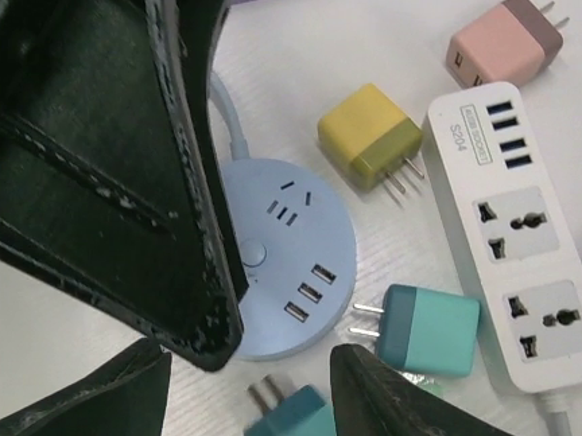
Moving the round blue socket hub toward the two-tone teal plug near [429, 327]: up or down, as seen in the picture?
down
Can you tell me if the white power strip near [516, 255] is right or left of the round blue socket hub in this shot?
right
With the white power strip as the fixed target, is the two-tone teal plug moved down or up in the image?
up
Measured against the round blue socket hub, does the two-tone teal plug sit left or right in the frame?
right
